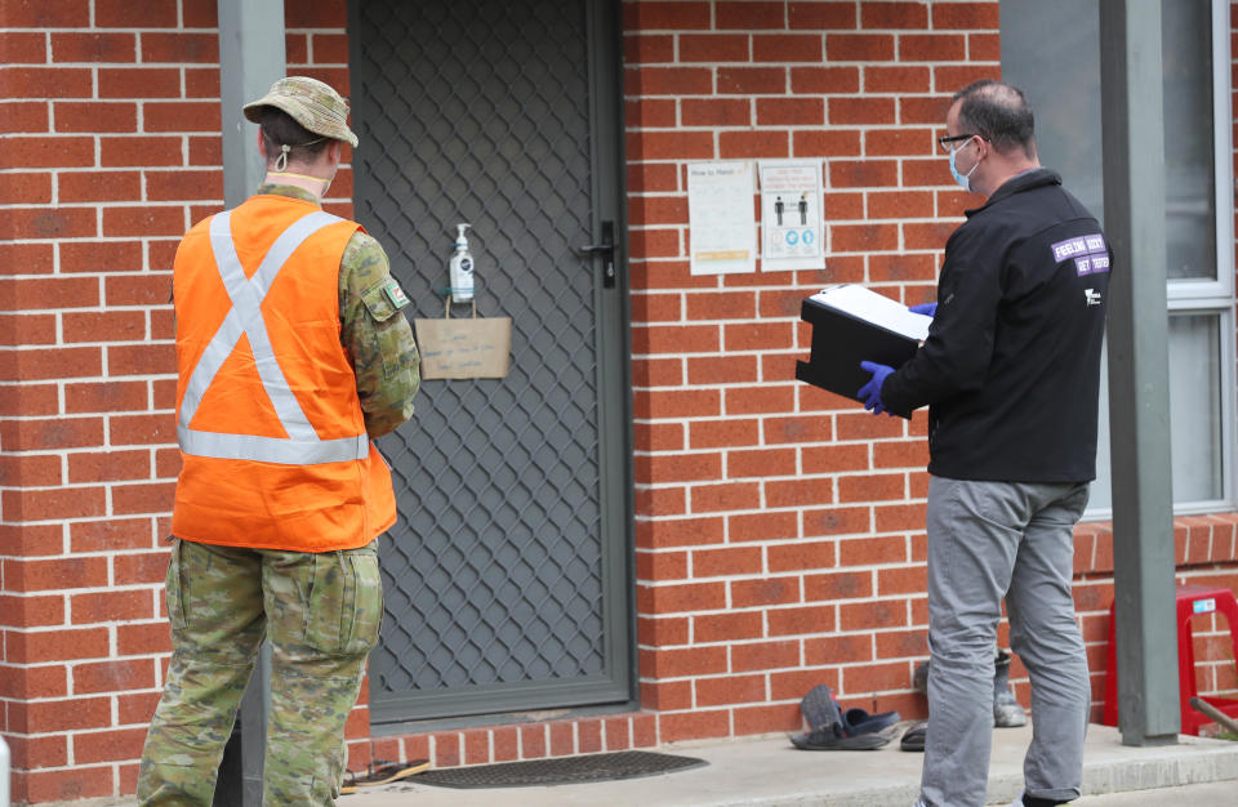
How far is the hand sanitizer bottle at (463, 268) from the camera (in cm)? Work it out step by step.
Endpoints: (460, 222), (462, 303)
True size ≈ 27.7 cm
Size in the image = √((462 - 460)² + (303 - 222)²) = 81 px
Focal length ≈ 3690 px
Depth = focal length × true size / size in the image = 3690 × 27.7 / 81 = 1261.9 cm
